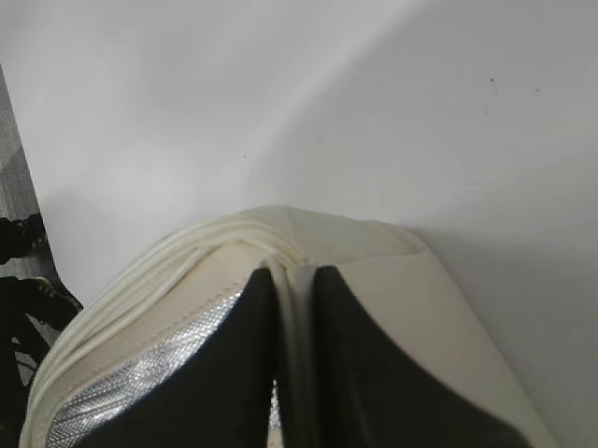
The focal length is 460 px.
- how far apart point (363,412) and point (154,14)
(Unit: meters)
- Around 0.348 meters
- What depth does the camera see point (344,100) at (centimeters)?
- Around 24.5 centimeters
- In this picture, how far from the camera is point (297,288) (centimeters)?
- Around 10.3 centimeters
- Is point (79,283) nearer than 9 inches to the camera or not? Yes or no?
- No
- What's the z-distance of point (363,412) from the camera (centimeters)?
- Around 6.2 centimeters
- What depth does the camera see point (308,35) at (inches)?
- Around 10.3 inches
